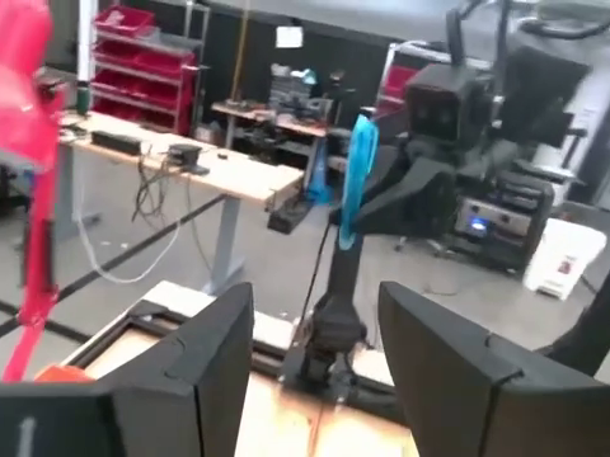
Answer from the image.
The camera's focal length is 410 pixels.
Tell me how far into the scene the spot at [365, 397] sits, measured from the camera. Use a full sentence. Seen from the camera, the spot at [365, 397] lies at a depth of 73.6 cm.
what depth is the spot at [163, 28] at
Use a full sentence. The range from the camera to the spot at [163, 28] is 499.9 cm.
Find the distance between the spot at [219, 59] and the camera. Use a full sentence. From the lens, the spot at [219, 59] is about 506.9 cm away.
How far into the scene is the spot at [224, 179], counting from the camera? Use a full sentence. The distance between the lens and the spot at [224, 179] is 209.7 cm.
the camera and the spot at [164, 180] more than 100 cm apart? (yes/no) yes
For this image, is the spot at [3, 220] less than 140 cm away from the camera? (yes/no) no
